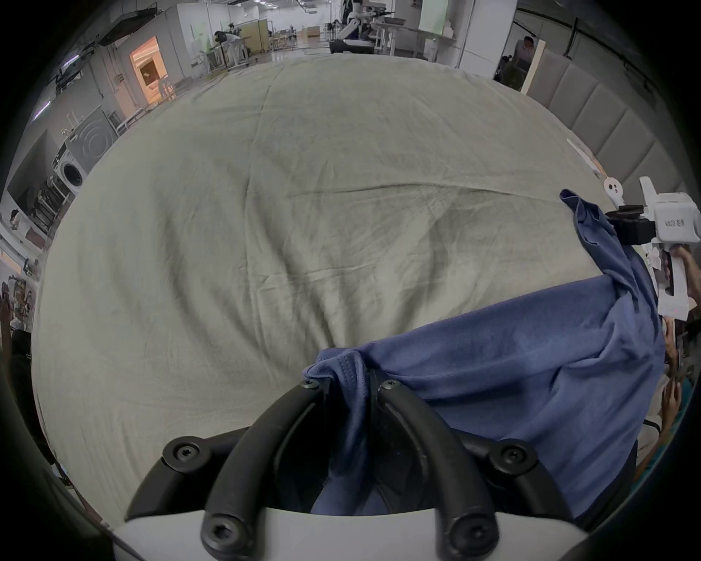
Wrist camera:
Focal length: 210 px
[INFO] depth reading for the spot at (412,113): 6.9 inches.
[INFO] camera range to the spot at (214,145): 5.8 inches.
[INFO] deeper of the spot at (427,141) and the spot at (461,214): The spot at (427,141).
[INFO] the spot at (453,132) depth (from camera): 6.5 inches.
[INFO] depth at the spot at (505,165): 6.0 inches.
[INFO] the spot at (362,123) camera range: 6.2 inches.
